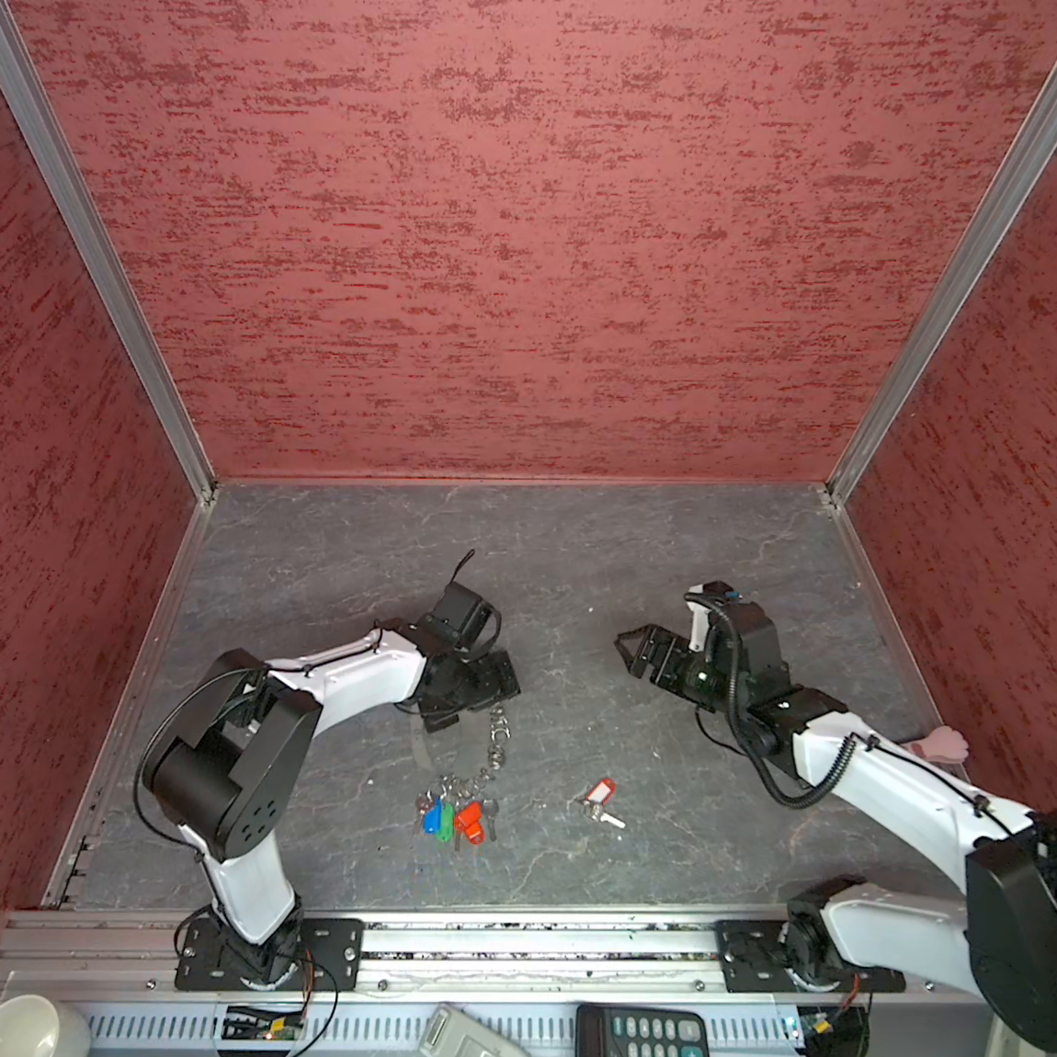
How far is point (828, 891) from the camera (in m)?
0.671
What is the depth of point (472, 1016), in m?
0.721
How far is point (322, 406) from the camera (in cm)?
114.1
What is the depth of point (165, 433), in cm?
114.9
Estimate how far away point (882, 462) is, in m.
1.172
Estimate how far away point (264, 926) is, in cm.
62.5
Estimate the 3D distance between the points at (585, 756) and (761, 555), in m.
0.488
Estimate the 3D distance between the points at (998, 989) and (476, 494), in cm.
95.2
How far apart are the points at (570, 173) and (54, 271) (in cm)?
67.2
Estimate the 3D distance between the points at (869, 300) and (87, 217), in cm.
110.1
